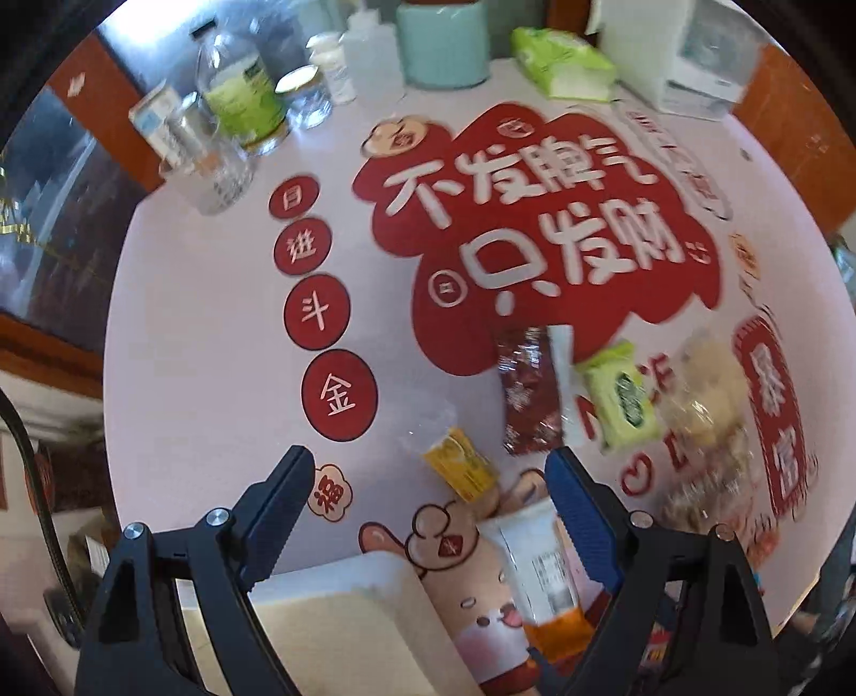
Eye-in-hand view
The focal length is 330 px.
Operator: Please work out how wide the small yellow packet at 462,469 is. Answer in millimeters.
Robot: ~26 mm.
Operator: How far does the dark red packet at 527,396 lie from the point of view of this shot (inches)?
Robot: ~7.5 in.
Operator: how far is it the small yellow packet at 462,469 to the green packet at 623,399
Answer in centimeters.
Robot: ~11.2 cm.
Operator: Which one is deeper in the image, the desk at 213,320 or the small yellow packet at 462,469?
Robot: The desk.
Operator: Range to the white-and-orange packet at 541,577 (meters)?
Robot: ~0.159 m.
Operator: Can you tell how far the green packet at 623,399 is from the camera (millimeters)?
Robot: ~184 mm.
